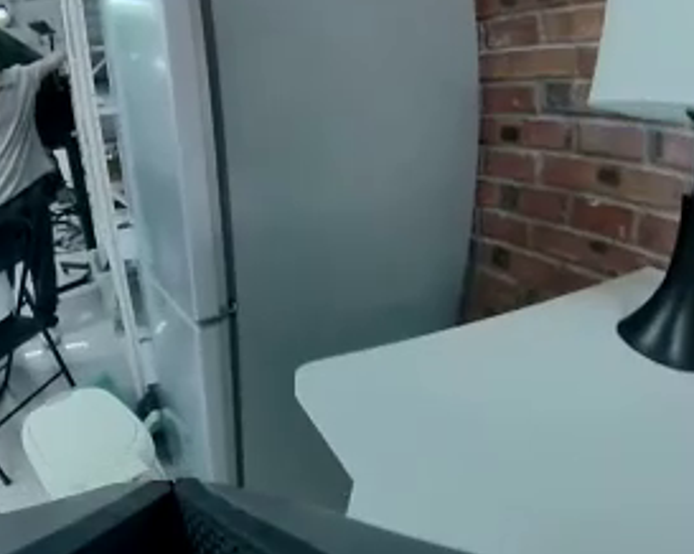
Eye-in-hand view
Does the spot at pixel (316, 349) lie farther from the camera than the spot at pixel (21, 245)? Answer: no
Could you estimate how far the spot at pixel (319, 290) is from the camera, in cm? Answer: roughly 56.7 centimetres
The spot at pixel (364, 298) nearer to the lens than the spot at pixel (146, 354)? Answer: yes
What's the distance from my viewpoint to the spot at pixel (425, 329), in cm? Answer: roughly 76.9 centimetres
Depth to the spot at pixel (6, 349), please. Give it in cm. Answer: roughly 81.5 centimetres
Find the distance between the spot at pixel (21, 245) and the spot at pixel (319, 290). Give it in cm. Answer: roughly 92.0 centimetres
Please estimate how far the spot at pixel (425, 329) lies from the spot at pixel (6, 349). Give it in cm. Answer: roughly 113.4 centimetres
